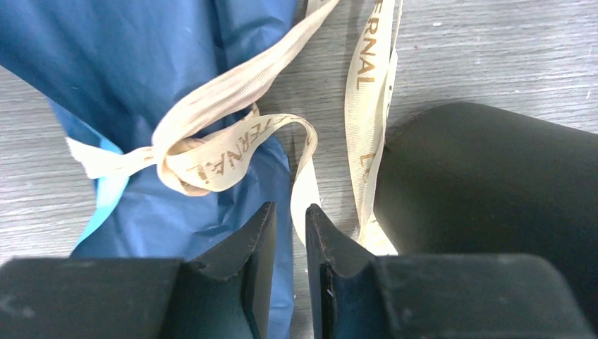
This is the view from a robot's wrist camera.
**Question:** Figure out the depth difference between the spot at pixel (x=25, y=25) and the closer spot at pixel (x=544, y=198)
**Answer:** 1.7 inches

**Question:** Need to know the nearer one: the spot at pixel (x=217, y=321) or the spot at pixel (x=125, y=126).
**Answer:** The spot at pixel (x=217, y=321)

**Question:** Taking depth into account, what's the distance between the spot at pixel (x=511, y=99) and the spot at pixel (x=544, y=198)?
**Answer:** 4.8 inches

